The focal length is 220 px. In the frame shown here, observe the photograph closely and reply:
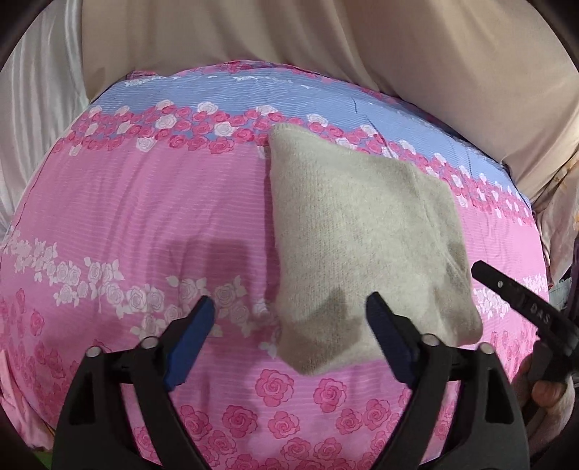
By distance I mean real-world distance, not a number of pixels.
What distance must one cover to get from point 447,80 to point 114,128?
2.150ft

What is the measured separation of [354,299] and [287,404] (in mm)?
113

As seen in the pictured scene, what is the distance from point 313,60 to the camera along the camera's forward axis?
0.388 meters

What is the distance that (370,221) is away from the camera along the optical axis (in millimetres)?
192

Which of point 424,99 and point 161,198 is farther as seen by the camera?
point 424,99

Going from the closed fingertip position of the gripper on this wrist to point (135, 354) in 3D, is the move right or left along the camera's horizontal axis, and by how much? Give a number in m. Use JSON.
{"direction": "left", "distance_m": 0.053}

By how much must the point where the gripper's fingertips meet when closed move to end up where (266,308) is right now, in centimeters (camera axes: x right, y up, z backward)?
(-2.1, -3.0, -6.1)

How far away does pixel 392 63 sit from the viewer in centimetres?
33.6

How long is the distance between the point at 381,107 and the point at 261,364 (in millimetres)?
521

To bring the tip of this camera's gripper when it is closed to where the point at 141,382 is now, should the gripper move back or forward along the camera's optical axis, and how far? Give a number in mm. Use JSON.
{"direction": "back", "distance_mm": 86}

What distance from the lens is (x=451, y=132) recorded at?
18.52 inches

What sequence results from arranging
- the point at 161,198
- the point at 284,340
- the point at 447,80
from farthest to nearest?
the point at 447,80, the point at 161,198, the point at 284,340

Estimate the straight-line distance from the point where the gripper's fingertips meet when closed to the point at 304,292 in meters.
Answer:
0.024

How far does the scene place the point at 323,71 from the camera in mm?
418

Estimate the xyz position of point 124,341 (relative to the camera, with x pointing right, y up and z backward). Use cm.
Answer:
(-15.2, -9.7, -14.4)

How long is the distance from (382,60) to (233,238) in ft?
1.583

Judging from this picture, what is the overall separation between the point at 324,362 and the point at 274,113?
341 mm

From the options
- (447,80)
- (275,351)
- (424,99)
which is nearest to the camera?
(275,351)

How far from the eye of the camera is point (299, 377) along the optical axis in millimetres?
168

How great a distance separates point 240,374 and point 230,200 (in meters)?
0.175

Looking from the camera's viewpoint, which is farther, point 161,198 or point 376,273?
point 161,198

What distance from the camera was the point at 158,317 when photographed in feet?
0.540

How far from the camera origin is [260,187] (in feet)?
0.814

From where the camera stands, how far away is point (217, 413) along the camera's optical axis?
139 mm

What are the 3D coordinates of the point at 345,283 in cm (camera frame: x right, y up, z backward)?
(4.1, -3.4, -15.5)

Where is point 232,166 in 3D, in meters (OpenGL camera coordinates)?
(-0.069, 0.085, -0.255)

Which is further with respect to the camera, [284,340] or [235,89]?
[235,89]
